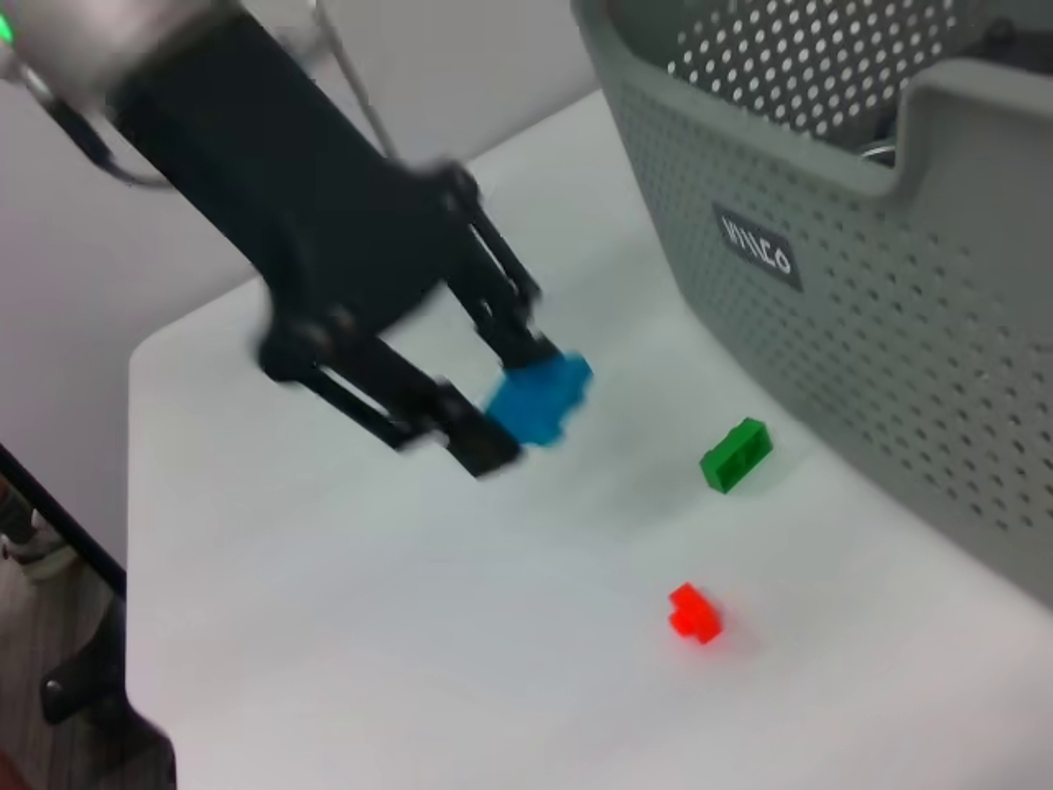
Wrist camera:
**Question:** Which object, the small red block near x=696, y=618 or the blue block near x=535, y=399, has the smaller real-world dimensions?
**Answer:** the small red block

**Question:** Across the image, toward the blue block near x=535, y=399, which way does the small green block near x=732, y=460 need to go? Left or right?
**Answer:** left

**Question:** If the blue block near x=535, y=399 stays put, which way does the small red block near x=696, y=618 go to reach it, right or left?
**Answer:** left

**Question:** Is the small red block near x=696, y=618 down or up from the small green block near x=732, y=460 as it appears in the image?
**Answer:** down

**Question:** If the blue block near x=535, y=399 were slid to the small red block near x=696, y=618, which way would it move in the image, down or up?
**Answer:** down

